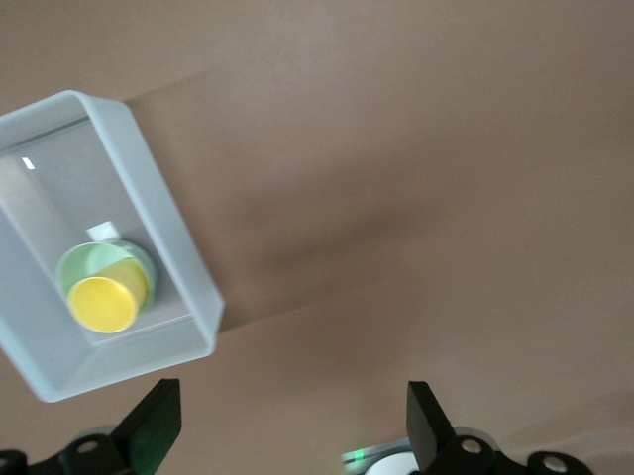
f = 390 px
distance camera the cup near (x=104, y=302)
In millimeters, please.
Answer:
455
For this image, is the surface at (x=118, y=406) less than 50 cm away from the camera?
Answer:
No.
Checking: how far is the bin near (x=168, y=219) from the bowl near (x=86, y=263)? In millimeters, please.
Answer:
166
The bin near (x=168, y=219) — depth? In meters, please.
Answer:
0.470
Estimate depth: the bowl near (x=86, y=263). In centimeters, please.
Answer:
53.4
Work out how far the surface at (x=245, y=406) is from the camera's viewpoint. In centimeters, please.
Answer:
62.7
